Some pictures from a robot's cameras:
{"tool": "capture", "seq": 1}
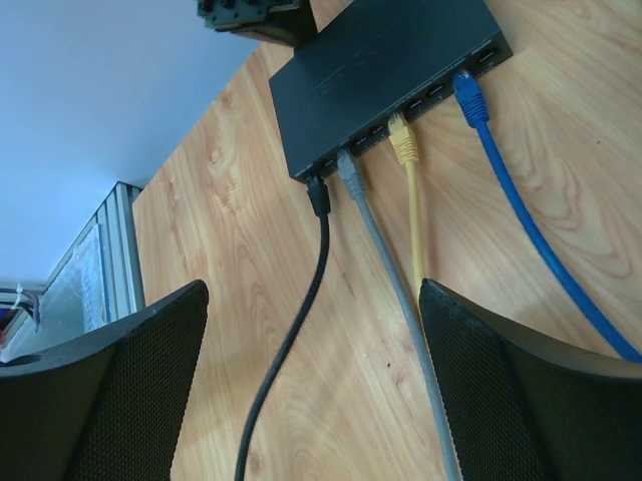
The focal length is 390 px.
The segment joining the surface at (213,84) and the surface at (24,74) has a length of 18.8 centimeters.
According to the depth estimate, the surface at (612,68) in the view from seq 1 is 18.8 centimeters from the camera.
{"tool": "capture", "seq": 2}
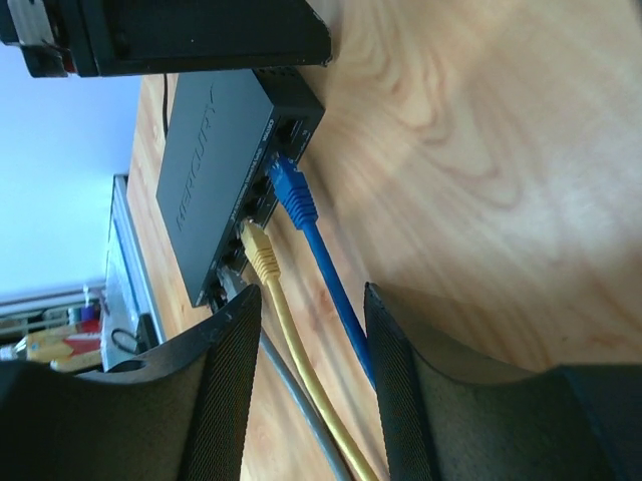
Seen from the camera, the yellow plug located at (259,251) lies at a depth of 18.1 centimeters.
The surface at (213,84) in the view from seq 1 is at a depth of 46.4 centimeters.
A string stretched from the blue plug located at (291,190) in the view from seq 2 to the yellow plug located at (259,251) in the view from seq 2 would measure 3.9 centimeters.
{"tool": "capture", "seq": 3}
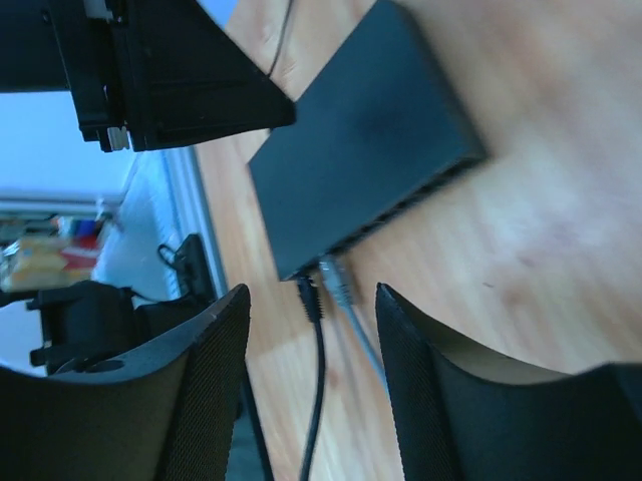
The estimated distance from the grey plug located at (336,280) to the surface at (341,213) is 4.4 centimeters.
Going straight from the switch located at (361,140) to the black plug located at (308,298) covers 11.2 centimeters.
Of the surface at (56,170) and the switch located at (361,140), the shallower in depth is the switch located at (361,140).
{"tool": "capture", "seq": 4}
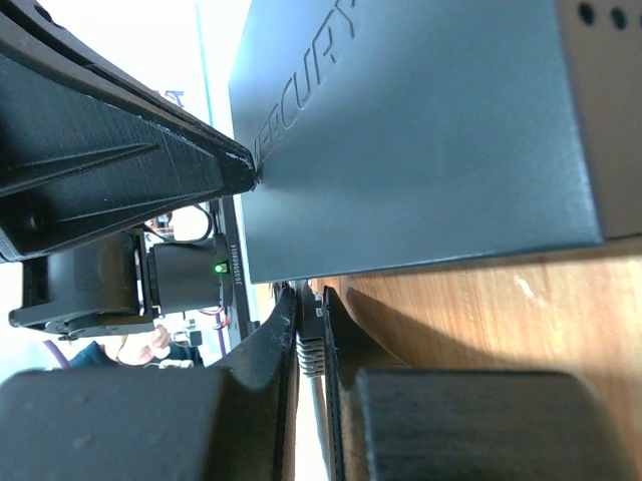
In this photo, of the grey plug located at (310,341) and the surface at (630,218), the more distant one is the grey plug located at (310,341).
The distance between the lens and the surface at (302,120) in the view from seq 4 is 9.9 centimeters.
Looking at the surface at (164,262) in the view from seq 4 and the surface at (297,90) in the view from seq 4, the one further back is the surface at (164,262) in the view from seq 4.
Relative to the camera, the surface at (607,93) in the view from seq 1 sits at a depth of 18.7 centimeters.
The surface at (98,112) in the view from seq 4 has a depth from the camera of 11.5 centimeters.
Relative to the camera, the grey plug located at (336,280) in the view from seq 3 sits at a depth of 24.4 centimeters.
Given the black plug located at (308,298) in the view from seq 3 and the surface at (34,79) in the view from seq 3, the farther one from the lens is the black plug located at (308,298) in the view from seq 3.
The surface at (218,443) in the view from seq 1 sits 31.9 centimeters from the camera.
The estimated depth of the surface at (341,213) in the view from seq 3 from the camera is 22.5 centimeters.
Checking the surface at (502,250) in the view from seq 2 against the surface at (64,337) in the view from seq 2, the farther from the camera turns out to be the surface at (64,337) in the view from seq 2.
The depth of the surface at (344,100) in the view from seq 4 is 7.7 centimeters.
